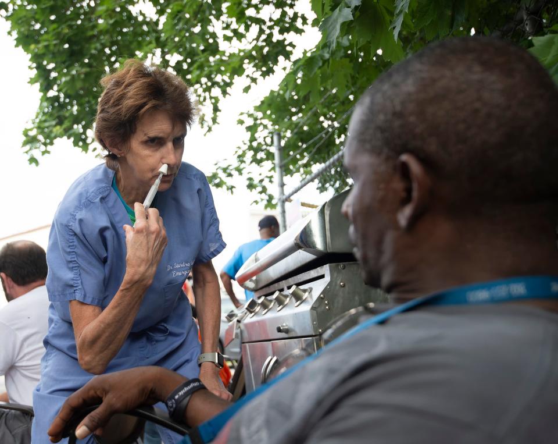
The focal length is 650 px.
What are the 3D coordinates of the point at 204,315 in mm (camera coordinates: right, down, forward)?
(-315, 394, 2725)

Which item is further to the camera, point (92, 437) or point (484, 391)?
point (92, 437)

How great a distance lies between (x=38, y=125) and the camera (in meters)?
9.21

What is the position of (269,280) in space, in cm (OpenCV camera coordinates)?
(-4, 27, 297)

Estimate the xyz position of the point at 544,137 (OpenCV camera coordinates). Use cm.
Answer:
(34, -11, 83)

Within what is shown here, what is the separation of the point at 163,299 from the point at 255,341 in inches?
24.7

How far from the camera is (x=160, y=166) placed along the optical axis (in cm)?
239

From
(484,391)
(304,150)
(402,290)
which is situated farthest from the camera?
(304,150)

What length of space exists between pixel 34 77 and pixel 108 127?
6.85 m

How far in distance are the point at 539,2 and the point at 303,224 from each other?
1423mm

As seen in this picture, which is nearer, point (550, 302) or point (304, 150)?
point (550, 302)

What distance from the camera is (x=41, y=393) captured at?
233 centimetres

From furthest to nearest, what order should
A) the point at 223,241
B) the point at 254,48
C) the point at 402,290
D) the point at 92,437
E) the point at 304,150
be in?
the point at 304,150 → the point at 254,48 → the point at 223,241 → the point at 92,437 → the point at 402,290

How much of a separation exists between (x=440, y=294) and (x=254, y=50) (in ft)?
24.0

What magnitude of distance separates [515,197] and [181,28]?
7432mm

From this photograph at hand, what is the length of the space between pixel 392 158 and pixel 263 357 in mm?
1958

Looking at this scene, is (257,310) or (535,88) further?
(257,310)

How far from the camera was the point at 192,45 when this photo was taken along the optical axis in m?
8.25

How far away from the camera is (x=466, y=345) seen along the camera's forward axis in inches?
26.6

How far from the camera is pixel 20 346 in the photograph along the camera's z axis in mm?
3725

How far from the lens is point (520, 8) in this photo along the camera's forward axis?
2889 mm

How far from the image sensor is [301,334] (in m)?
2.26

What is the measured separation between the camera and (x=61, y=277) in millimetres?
2281
